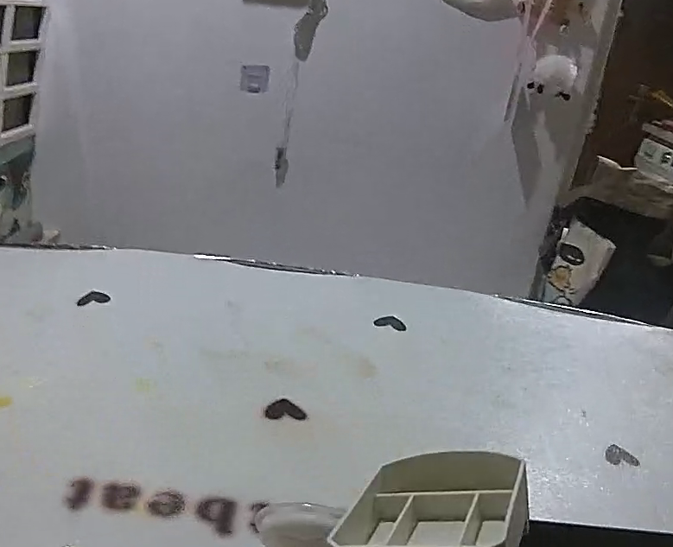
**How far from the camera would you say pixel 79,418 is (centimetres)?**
36.8

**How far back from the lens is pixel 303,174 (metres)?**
1.313

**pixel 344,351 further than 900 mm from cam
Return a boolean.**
false

